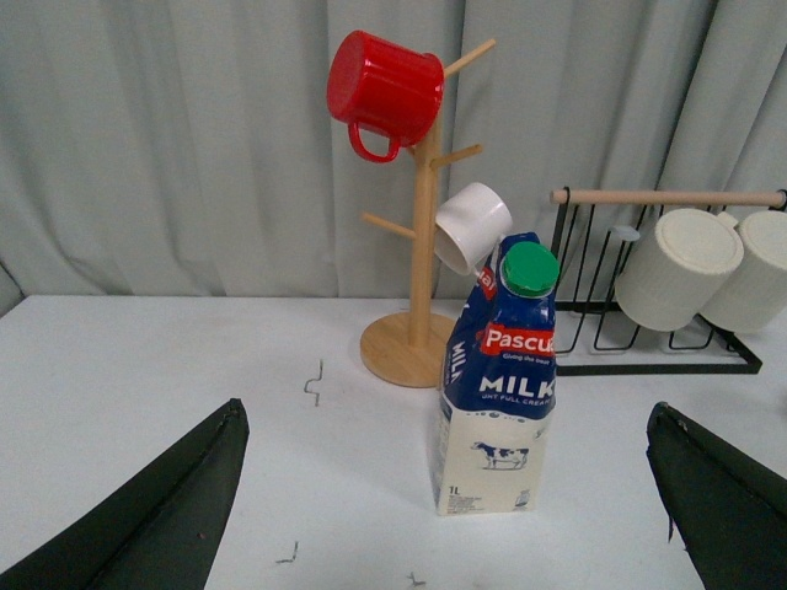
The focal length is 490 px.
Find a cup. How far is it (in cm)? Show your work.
Position in the image: (384, 85)
Edge pixels: (361, 156), (399, 45)
Span in the image = sqrt((399 - 361)^2 + (156 - 45)^2) = 117 px
Real span: about 8.4 cm
Depth = focal length * real span / span in the image = 490 * 8.4 / 117 = 35.2 cm
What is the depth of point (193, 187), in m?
0.538
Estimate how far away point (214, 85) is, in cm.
46.3
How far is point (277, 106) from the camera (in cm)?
48.4
